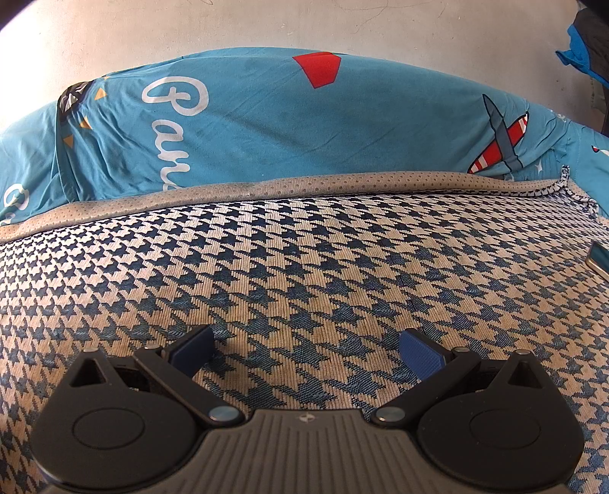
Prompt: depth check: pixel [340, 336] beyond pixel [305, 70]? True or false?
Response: false

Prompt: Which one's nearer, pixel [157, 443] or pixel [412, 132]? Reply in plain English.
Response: Pixel [157, 443] sits closer.

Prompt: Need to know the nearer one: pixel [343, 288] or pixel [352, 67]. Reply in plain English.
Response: Pixel [343, 288], I think.

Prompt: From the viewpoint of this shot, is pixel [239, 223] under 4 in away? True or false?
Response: false

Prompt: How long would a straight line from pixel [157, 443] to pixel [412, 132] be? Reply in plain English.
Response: That's roughly 15.0 in.

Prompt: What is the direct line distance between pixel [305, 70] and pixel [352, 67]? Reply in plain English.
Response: My estimate is 2.3 in.

